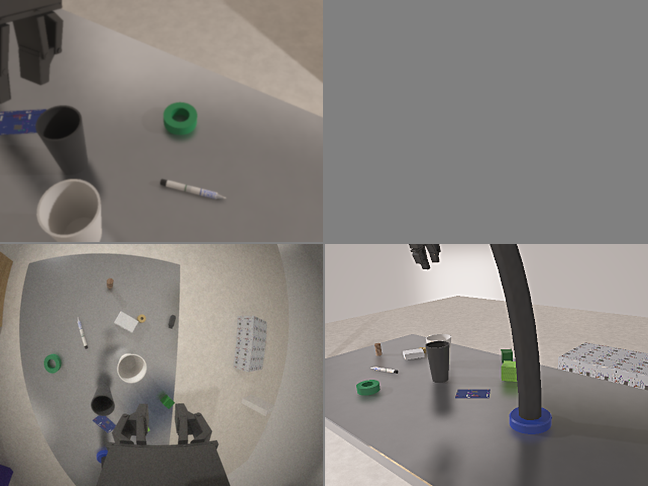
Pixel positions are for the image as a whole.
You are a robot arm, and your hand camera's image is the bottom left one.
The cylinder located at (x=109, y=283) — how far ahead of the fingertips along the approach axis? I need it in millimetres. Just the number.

236

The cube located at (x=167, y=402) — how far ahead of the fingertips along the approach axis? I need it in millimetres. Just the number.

289

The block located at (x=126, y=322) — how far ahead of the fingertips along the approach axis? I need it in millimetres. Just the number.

268

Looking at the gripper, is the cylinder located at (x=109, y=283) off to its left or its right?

left

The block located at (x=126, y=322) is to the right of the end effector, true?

no

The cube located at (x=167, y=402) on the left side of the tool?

no

